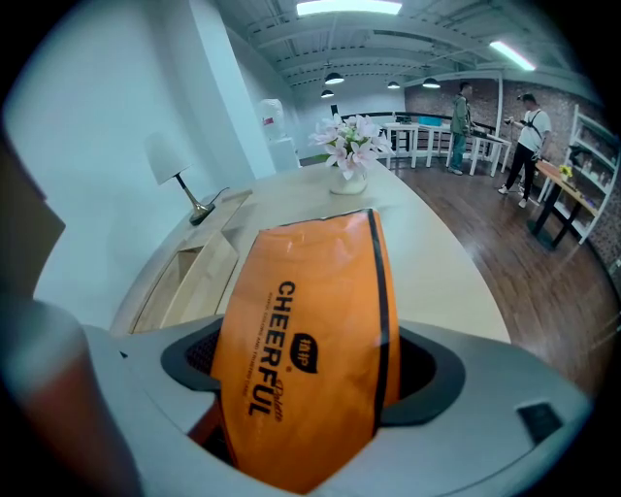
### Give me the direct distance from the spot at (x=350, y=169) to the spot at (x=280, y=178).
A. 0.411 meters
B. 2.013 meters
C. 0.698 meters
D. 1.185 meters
A

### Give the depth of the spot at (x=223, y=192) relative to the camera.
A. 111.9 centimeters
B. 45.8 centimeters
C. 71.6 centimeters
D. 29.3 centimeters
C

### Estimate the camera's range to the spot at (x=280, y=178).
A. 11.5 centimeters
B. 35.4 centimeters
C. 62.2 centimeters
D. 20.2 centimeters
C

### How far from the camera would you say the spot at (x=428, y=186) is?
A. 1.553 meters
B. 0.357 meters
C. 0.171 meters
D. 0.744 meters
A

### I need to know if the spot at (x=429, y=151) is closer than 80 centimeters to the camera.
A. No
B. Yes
A

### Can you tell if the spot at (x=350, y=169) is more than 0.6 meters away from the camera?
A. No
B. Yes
A

